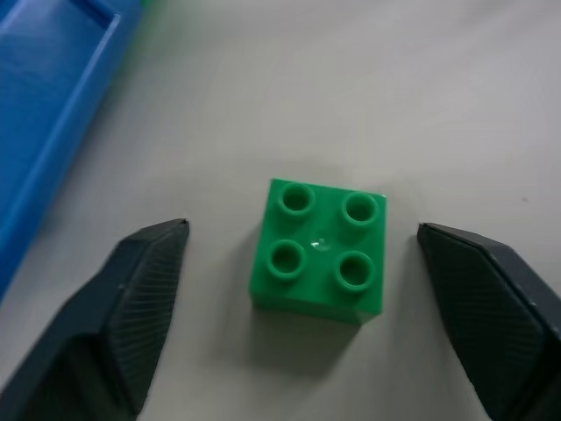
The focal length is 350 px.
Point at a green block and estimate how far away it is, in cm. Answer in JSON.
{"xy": [318, 265], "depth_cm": 8.6}
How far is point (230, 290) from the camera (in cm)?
10.3
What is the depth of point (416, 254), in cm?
10.6
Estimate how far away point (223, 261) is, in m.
0.106
